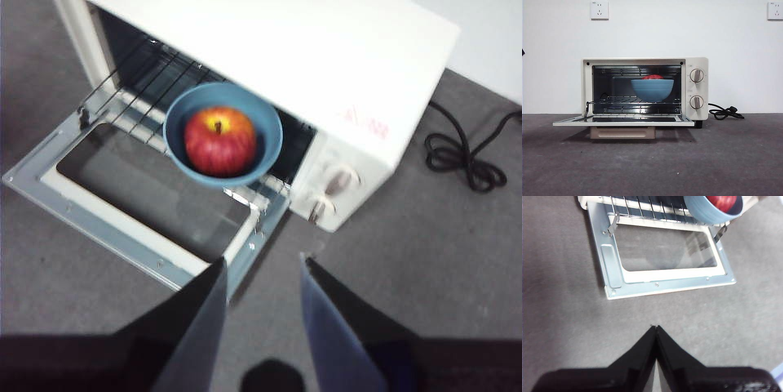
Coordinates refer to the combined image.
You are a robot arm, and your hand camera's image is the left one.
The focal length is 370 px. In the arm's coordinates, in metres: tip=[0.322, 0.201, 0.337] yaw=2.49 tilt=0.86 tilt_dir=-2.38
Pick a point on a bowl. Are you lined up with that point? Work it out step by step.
Bowl: pixel (271, 151)
Spot straight below the gripper: (211, 347)
Offset right in the image ≈ 0.038 m
Offset up in the image ≈ 0.173 m
Image right, in the arm's axes = (cos(yaw), sin(yaw)) = (cos(2.49), sin(2.49)) = (-0.795, 0.606)
Image up, in the arm's axes = (-sin(yaw), cos(yaw)) = (-0.606, -0.795)
Move = offset right × image right + offset up × image up = 0.038 × (-0.795, 0.606) + 0.173 × (-0.606, -0.795) = (-0.135, -0.115) m
Goal = tip + move = (0.322, 0.201) + (-0.135, -0.115) = (0.187, 0.086) m
Distance to move = √((-0.135)² + (-0.115)²) = 0.177 m
Lined up (within 0.02 m)? 0.177 ≥ 0.02, so no
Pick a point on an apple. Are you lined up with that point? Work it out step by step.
Apple: pixel (221, 141)
Spot straight below the gripper: (211, 347)
Offset right in the image ≈ -0.014 m (measured in the arm's xy plane; from this camera angle, the point appears right of the landing spot)
Offset up in the image ≈ 0.168 m
Image right, in the arm's axes = (cos(yaw), sin(yaw)) = (cos(2.49), sin(2.49)) = (-0.795, 0.606)
Image up, in the arm's axes = (-sin(yaw), cos(yaw)) = (-0.606, -0.795)
Move = offset right × image right + offset up × image up = -0.014 × (-0.795, 0.606) + 0.168 × (-0.606, -0.795) = (-0.091, -0.142) m
Goal = tip + move = (0.322, 0.201) + (-0.091, -0.142) = (0.231, 0.059) m
Distance to move = √((-0.091)² + (-0.142)²) = 0.169 m
Lined up (within 0.02 m)? 0.169 ≥ 0.02, so no
